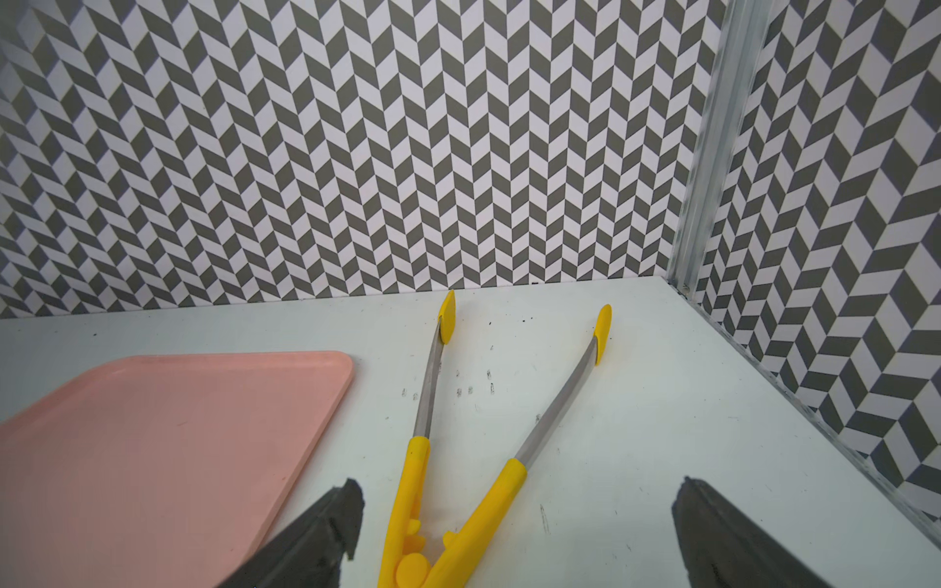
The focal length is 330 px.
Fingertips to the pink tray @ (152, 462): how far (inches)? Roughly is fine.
approx 12in

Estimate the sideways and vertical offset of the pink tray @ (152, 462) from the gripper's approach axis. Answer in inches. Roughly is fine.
left by 10in, down by 5in

